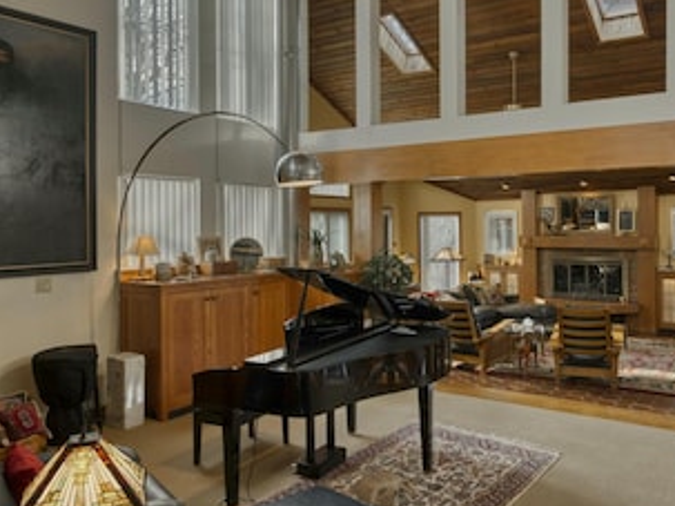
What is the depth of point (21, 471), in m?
2.759
